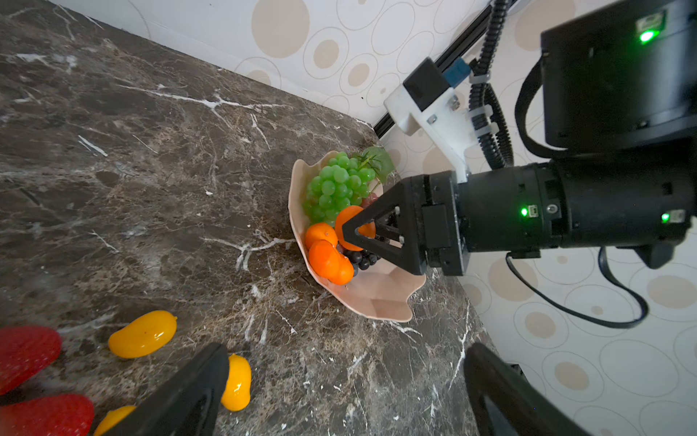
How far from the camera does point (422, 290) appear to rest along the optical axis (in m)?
0.491

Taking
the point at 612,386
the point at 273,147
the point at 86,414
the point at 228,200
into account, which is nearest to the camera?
the point at 86,414

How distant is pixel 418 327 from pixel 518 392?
15.37 inches

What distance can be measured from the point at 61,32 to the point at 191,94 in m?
0.125

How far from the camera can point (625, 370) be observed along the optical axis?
502 millimetres

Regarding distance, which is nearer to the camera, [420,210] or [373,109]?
[420,210]

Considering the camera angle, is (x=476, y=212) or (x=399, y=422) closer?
(x=476, y=212)

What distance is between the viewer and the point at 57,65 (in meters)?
0.247

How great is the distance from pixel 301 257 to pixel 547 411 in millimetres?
293

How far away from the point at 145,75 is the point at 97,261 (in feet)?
0.778

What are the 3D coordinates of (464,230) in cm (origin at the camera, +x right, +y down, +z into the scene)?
(8.5, 0.9, 17.4)

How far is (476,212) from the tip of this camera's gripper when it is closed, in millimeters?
129

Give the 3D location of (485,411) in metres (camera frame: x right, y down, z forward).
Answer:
(0.047, 0.061, 0.082)

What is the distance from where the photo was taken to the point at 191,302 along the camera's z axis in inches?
8.83

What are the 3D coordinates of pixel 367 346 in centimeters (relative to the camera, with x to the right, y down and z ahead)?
(2.9, 16.4, 33.3)

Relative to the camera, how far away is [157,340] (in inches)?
7.16

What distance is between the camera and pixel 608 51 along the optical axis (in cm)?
11.0

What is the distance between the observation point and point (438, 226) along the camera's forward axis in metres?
0.159

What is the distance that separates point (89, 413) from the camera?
0.150 m

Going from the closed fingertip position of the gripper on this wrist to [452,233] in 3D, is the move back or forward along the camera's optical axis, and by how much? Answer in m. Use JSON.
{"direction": "forward", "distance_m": 0.061}

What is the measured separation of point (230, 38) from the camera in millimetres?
406

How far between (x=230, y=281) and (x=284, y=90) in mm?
414

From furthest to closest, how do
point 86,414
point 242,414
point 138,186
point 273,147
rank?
point 273,147, point 138,186, point 242,414, point 86,414

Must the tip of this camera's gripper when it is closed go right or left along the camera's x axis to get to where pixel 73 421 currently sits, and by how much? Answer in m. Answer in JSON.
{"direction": "left", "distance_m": 0.159}

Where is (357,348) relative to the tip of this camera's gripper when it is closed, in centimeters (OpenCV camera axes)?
(1.6, 11.0, 22.7)

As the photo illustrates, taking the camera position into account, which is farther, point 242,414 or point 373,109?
point 373,109

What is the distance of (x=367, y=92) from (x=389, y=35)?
138 millimetres
